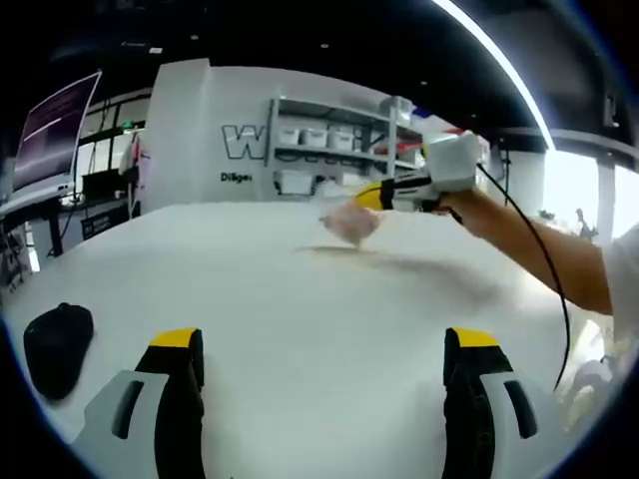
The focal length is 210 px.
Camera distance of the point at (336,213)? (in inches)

about 13.7 inches

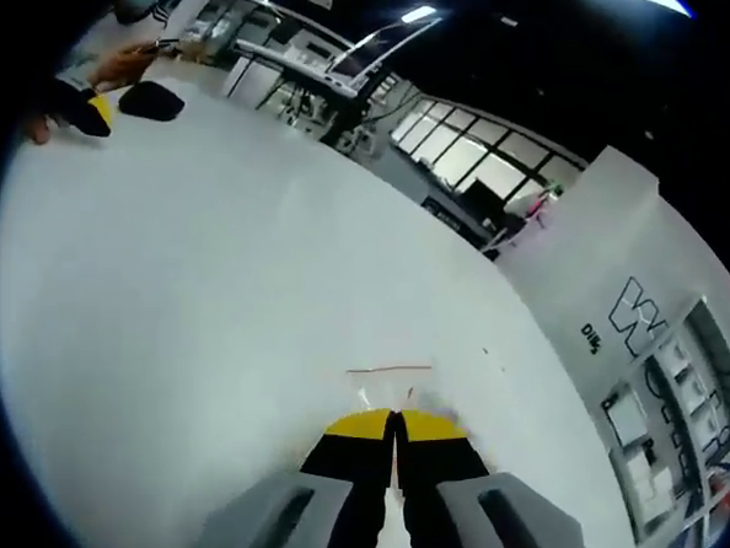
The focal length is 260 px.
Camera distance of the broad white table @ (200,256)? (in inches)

about 5.2 inches

